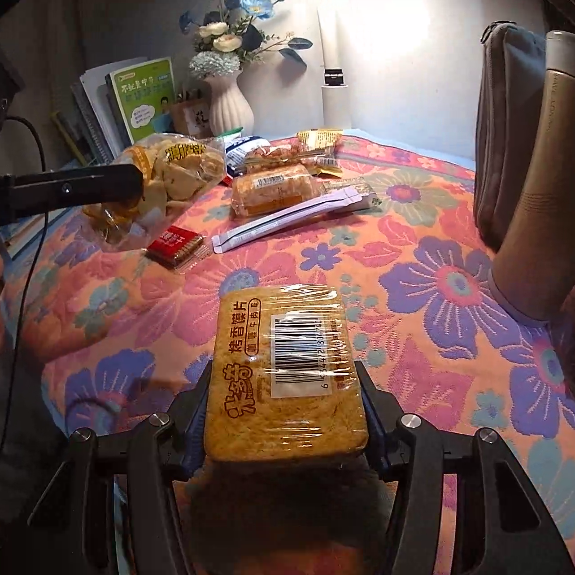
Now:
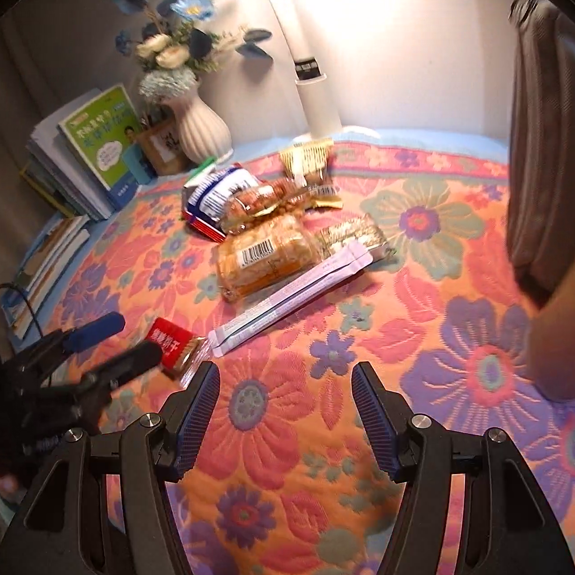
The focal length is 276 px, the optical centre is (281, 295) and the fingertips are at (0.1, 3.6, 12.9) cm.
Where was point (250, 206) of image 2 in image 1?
[269, 153]
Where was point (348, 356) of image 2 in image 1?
[334, 260]
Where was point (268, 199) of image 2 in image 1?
[284, 153]
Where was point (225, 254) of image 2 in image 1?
[242, 182]
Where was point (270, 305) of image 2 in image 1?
[273, 217]
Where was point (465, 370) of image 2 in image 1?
[435, 277]
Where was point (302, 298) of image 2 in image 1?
[301, 215]
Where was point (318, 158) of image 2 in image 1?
[329, 139]
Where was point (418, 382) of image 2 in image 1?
[395, 281]
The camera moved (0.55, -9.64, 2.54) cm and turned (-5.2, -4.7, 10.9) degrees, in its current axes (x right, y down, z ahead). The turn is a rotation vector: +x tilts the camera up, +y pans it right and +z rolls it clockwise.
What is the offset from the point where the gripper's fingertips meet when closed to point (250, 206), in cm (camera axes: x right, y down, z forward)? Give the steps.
In image 1: (269, 153)
Lens distortion: too large to triangulate
Depth by eye ≈ 23.6 cm
Right of the camera ≈ -2.7 cm
Down from the camera ≈ -8.0 cm
Offset = (right, down, depth) - fingertips = (-2.7, -8.0, 23.6) - (0.1, 3.6, 12.9) = (-2.8, -11.6, 10.7) cm
Would the fingertips close on that exact spot? no
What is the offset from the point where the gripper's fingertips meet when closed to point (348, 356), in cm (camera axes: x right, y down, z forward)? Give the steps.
In image 1: (334, 260)
Lens distortion: small
Corrected for the turn = (334, 260) rotated by (5.2, 4.7, -10.9) degrees = (349, 221)
Disparity in y = 221 - 356 = -135 px
Pixels from centre = 221 - 295 = -74 px
Depth = (focal length · move down - pixels from centre · move ahead) / disparity = (276 · (-9.64) - (-74) · 2.54) / (-135) = (-2660.64 - (-187.96)) / (-135) = -2472.68 / (-135) = 18.3 cm
Right of the camera ≈ 4.6 cm
Down from the camera ≈ 4.2 cm
Offset = (right, down, depth) - fingertips = (4.6, 4.2, 18.3) - (0.1, 3.6, 12.9) = (4.5, 0.6, 5.4) cm
Would the fingertips close on that exact spot? no
